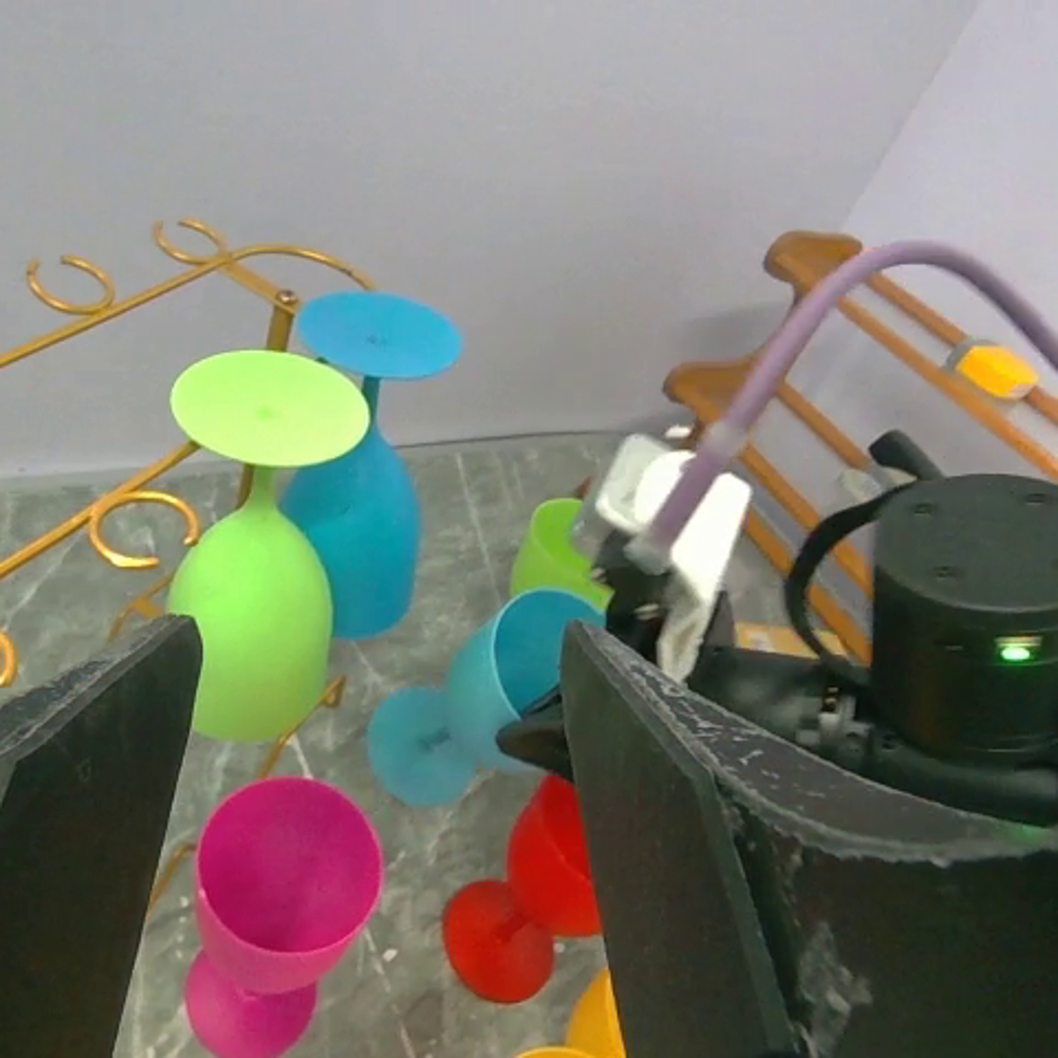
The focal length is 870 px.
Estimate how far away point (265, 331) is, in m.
0.74
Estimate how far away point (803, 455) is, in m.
0.81
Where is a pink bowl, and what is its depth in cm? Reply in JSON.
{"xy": [289, 865], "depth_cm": 44.2}
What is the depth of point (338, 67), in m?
0.60
